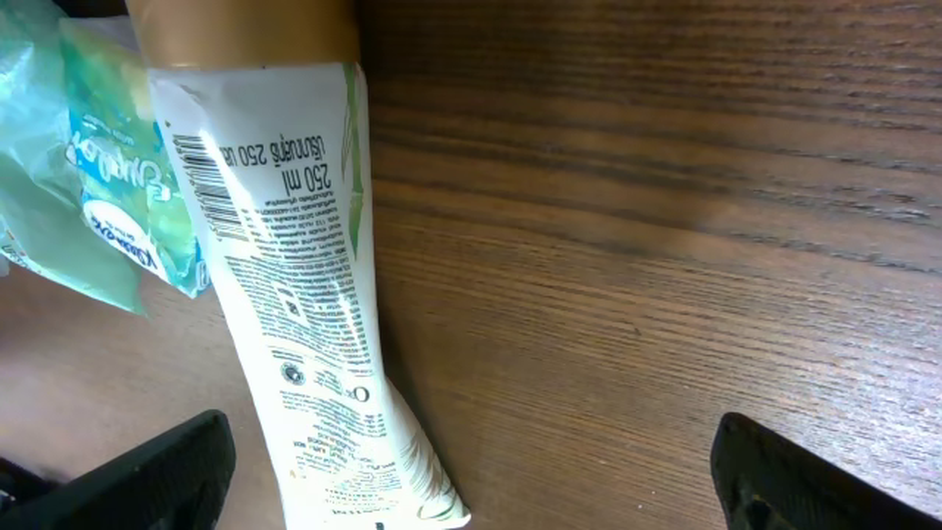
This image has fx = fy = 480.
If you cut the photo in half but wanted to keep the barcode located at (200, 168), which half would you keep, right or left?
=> left
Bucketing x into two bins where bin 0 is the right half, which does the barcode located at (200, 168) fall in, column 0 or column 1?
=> column 1
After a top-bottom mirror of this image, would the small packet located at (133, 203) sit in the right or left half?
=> left
